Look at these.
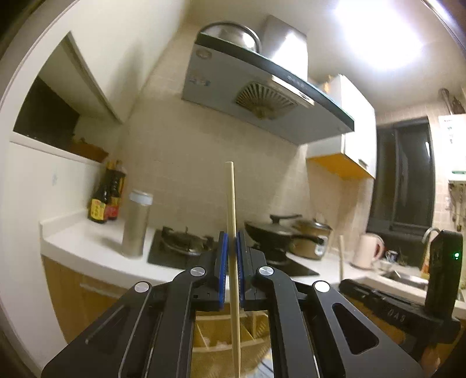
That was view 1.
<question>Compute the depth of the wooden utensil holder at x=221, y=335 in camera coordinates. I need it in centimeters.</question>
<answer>25.7 cm</answer>
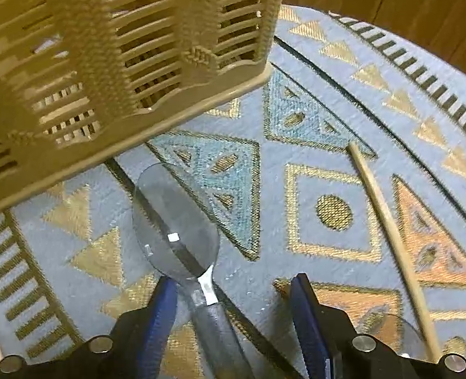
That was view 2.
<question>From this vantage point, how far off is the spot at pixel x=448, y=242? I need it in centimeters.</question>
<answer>13.9 cm</answer>
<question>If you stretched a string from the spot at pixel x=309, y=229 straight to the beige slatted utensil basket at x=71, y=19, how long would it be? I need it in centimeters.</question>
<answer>12.5 cm</answer>
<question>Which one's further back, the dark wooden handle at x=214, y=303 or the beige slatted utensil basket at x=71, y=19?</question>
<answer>the dark wooden handle</answer>
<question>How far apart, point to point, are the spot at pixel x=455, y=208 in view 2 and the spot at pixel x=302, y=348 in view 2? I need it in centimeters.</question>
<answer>12.7 cm</answer>
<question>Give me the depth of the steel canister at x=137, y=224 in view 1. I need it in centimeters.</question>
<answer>45.2 cm</answer>
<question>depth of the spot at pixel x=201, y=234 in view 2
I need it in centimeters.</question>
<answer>13.3 cm</answer>
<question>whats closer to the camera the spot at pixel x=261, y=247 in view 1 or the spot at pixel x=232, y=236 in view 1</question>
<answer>the spot at pixel x=232, y=236 in view 1</answer>
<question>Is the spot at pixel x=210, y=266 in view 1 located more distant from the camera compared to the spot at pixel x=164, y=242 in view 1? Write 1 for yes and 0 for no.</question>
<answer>0</answer>
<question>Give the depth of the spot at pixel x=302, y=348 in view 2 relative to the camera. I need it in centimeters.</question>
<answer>9.1 cm</answer>
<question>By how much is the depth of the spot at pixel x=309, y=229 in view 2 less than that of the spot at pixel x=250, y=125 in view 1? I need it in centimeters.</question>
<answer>97.0 cm</answer>
